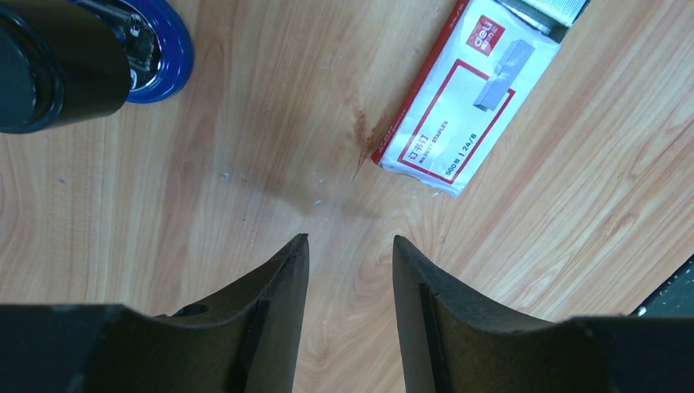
How far to the left or right of where the gripper is pointing is the silvery staple strip at column 516, row 55 in millimetres? No need to be exact. Say it as you would aloud. right: fifty-eight millimetres
What forward advance puts the fingertips level with the silvery staple strip at column 516, row 55 in millimetres? No need to be exact. Say it as you would aloud. thirty-six millimetres
